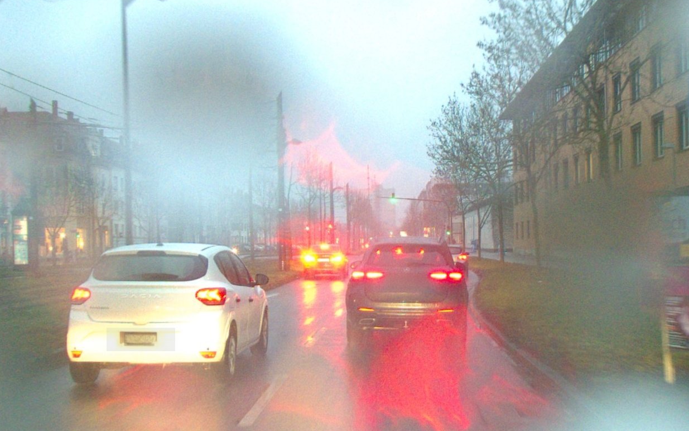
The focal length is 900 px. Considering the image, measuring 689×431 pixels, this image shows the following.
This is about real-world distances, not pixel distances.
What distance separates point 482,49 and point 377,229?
45.6 feet

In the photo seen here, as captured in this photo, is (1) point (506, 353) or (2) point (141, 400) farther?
(1) point (506, 353)

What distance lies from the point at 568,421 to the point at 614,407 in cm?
45

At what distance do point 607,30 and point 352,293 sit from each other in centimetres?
556

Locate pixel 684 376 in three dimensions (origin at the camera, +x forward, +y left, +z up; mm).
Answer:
(9350, -3636, -1631)

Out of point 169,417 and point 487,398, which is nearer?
point 169,417

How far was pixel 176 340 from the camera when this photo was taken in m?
8.98

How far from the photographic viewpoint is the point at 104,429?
8804 mm

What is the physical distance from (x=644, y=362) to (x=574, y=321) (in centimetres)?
548

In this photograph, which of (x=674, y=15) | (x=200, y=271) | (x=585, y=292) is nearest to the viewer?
(x=674, y=15)

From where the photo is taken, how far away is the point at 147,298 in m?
9.00

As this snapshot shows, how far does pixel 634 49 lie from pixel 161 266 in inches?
202

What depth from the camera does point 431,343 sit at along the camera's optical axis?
1271cm

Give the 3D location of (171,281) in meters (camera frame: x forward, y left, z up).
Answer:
(9.10, 1.71, -0.63)

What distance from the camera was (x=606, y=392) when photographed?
854 centimetres

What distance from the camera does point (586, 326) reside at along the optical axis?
47.0ft

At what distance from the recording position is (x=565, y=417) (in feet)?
26.9

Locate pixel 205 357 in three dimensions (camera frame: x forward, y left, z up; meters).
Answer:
(8.99, 1.37, -1.34)

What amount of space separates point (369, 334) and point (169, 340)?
4.47 m

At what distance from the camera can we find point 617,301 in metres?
19.7

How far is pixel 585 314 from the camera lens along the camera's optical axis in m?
16.7

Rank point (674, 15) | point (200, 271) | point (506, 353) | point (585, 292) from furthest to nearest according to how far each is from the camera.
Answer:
point (585, 292) > point (506, 353) > point (200, 271) > point (674, 15)

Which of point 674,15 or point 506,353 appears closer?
point 674,15
